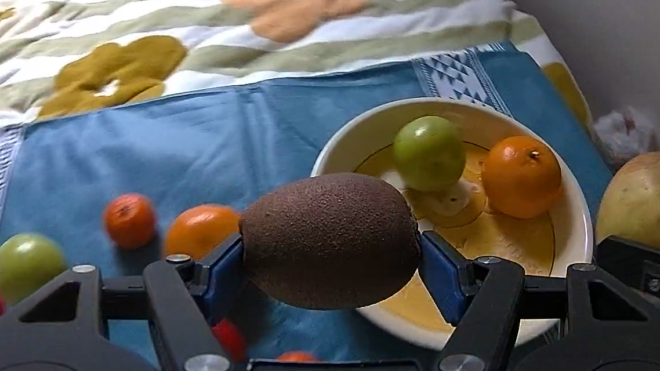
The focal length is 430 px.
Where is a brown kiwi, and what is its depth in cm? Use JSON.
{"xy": [327, 242], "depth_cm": 12.4}
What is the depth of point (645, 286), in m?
0.122
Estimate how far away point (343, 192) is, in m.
0.133
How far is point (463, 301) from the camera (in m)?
0.097
